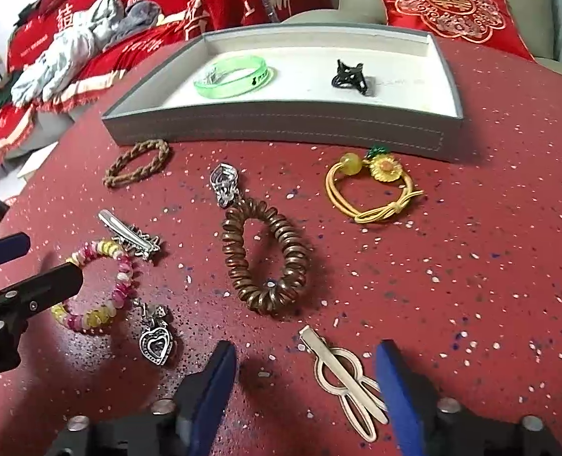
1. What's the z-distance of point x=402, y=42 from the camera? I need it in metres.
The distance from the camera to point x=402, y=42 is 0.292 metres.
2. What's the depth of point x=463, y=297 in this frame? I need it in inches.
Relative to the camera, point x=463, y=297 sits at a depth of 5.0 inches.
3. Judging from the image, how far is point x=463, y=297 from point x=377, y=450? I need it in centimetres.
Measured in 3D, the distance from point x=463, y=297 to point x=377, y=450 is 8.3 centimetres.
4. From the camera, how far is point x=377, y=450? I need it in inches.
From the lens, point x=377, y=450 is about 3.7 inches away.
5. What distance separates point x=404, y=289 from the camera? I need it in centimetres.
Point x=404, y=289 sits 13.5 centimetres from the camera.
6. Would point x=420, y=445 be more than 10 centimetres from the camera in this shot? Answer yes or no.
No
